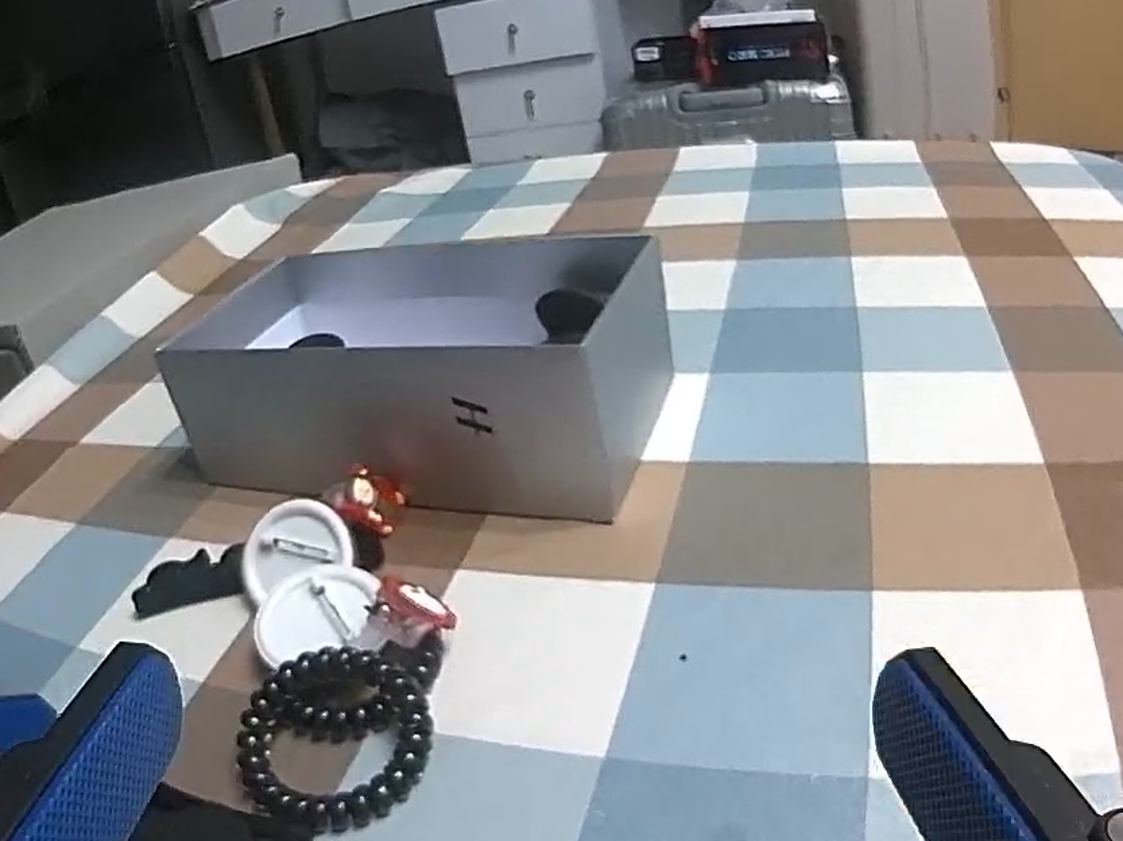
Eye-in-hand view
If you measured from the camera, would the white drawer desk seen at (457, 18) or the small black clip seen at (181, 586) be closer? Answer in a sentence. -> Of the white drawer desk seen at (457, 18) and the small black clip seen at (181, 586), the shallower in depth is the small black clip.
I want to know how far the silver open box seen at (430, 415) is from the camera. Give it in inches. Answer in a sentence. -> The silver open box seen at (430, 415) has a depth from the camera of 11 inches.
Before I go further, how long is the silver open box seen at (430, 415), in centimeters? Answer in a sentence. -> Physically, the silver open box seen at (430, 415) is about 20 centimeters in length.
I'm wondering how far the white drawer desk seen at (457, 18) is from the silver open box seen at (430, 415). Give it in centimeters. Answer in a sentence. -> The white drawer desk seen at (457, 18) lies at a distance from the silver open box seen at (430, 415) of about 163 centimeters.
